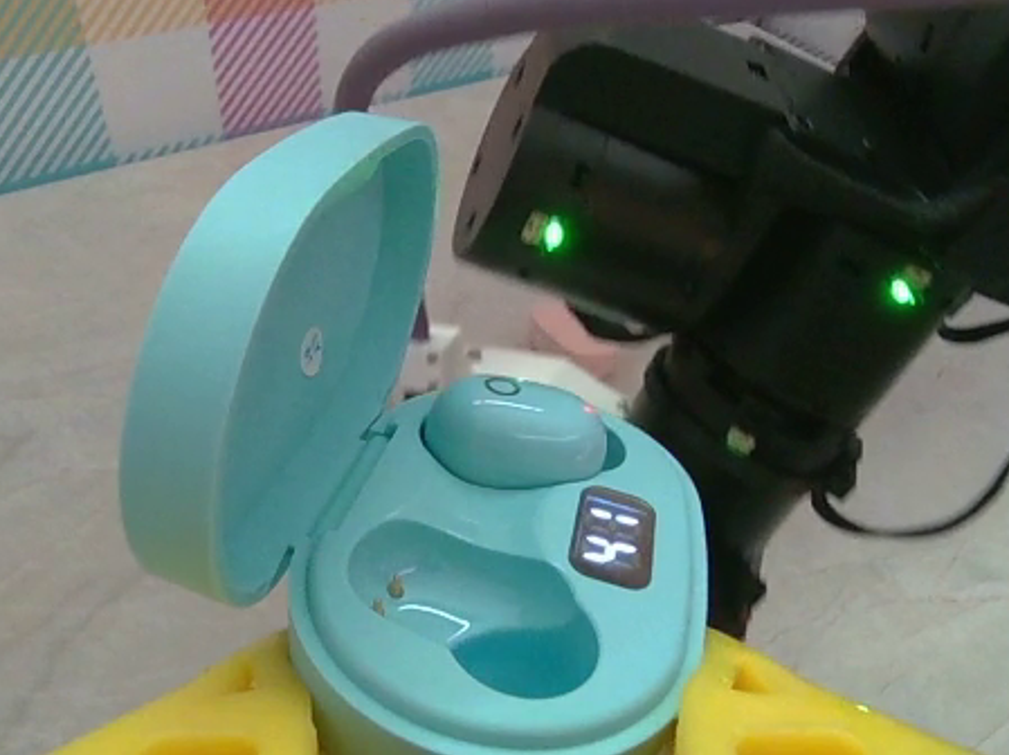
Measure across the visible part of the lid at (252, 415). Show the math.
Physical size ≈ 4.6 cm
Edge pixels: (198, 593), (345, 116)
Apparent size = √((345 - 198)² + (593 - 116)²) = 499 px
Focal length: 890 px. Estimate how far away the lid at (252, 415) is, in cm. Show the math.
Distance = focal length × physical size / apparent size = 890 × 4.6 / 499 = 8.2 cm
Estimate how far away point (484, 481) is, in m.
0.10
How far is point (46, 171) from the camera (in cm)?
64.4
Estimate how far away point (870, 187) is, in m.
0.18
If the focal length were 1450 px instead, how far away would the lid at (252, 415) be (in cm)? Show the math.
Distance = focal length × physical size / apparent size = 1450 × 4.6 / 499 = 13.4 cm
